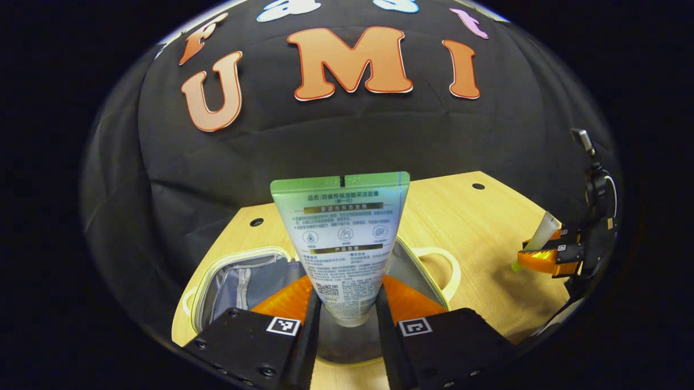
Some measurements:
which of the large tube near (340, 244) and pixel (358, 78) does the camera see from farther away pixel (358, 78)
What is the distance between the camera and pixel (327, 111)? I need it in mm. 522 millimetres
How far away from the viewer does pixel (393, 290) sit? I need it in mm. 110 millimetres
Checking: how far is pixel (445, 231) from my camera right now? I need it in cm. 43.0 centimetres
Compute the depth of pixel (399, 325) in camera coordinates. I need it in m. 0.063 metres
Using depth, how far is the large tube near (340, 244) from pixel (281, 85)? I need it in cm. 59.2 centimetres
